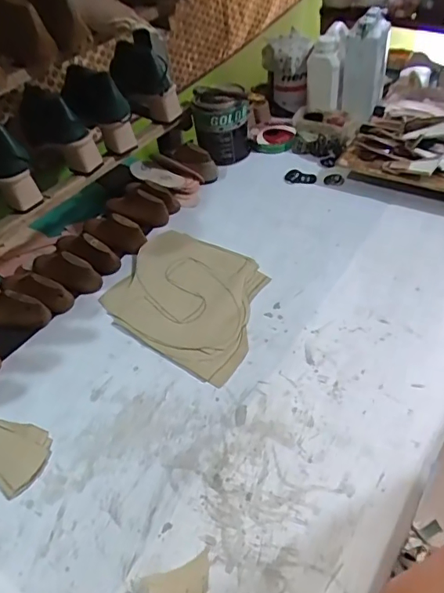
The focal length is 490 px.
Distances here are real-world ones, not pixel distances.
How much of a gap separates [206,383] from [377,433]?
22.6cm

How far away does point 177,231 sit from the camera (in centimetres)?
88.5

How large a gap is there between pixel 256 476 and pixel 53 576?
0.237 m

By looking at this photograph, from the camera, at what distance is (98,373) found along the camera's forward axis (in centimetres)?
69.1

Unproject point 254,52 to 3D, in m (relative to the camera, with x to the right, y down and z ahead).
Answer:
(0.076, -0.559, 1.120)

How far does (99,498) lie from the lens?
574 mm

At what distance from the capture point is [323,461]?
0.576 meters

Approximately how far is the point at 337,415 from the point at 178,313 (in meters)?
0.276

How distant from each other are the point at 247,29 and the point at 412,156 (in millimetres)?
984

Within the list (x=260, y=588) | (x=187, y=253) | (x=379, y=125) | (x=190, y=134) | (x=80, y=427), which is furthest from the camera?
(x=190, y=134)

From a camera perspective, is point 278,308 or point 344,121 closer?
point 278,308

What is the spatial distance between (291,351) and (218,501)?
0.734 feet

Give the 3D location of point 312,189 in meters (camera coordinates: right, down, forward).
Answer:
(0.172, -0.202, 0.924)

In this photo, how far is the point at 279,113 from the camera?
1.111m

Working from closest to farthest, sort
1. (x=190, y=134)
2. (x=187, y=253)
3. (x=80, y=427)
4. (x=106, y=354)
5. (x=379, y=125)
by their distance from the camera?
(x=80, y=427) < (x=106, y=354) < (x=187, y=253) < (x=379, y=125) < (x=190, y=134)

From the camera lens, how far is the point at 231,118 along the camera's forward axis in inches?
37.41

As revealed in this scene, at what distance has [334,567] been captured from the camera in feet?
1.631

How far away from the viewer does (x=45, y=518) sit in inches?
22.39

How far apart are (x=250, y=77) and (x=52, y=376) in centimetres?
88.3

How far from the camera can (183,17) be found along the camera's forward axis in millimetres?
1376

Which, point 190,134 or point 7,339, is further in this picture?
point 190,134

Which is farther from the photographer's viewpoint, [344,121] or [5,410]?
[344,121]

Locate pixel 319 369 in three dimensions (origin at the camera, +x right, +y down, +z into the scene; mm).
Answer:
(130, 97, 662)
